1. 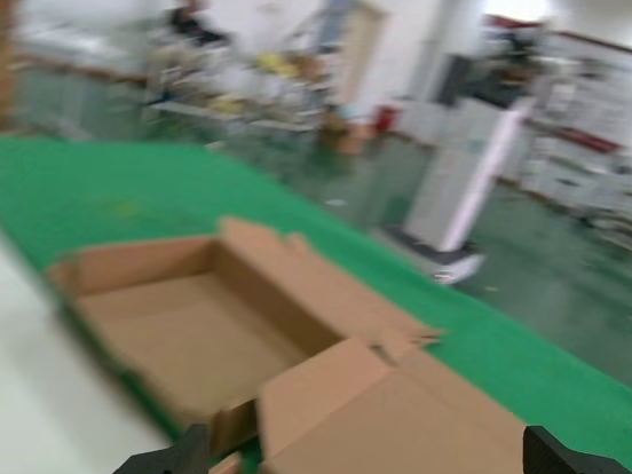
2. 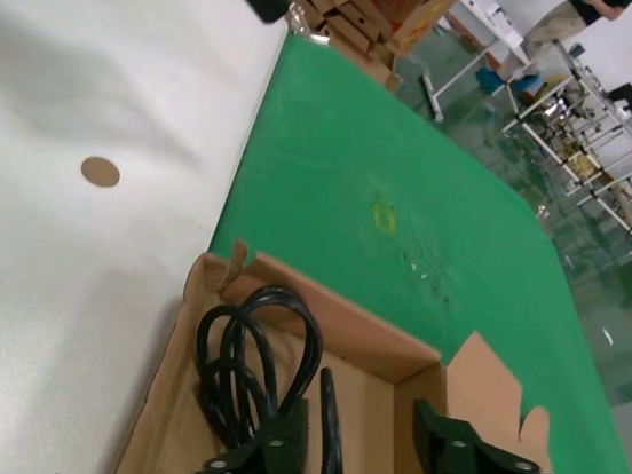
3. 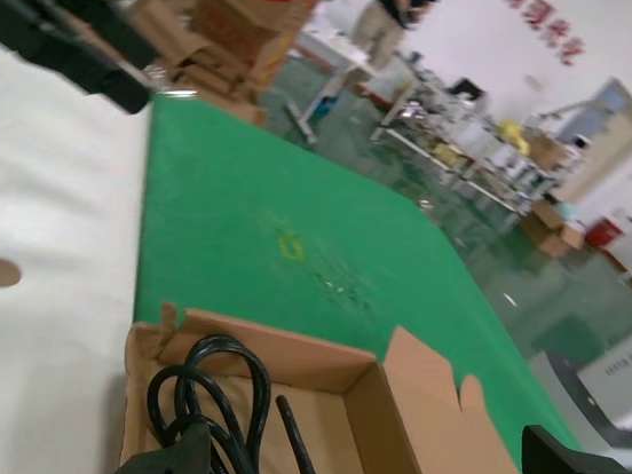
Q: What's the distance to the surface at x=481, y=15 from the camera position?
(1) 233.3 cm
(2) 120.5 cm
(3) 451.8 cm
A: 3
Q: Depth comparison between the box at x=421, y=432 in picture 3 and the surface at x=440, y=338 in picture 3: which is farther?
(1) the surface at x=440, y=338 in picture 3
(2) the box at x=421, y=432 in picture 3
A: 1
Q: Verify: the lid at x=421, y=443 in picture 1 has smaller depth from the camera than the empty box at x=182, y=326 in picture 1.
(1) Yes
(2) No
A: 1
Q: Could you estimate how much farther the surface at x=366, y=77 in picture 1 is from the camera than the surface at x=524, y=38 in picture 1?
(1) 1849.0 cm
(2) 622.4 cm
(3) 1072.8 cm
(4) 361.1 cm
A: 4
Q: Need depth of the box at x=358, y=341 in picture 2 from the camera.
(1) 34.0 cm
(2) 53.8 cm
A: 1
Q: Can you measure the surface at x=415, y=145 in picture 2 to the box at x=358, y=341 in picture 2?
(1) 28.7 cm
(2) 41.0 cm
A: 2
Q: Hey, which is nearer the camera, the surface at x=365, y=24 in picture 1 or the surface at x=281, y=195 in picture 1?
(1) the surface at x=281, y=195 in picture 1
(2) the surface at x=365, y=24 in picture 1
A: 1
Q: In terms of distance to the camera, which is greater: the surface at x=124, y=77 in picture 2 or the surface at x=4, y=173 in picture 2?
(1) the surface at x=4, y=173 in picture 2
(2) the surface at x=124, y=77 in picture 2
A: 2
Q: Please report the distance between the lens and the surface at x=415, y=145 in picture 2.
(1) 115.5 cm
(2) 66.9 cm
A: 2
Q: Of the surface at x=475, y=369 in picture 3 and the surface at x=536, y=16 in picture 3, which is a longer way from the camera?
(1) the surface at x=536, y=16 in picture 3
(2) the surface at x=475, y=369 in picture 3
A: 1
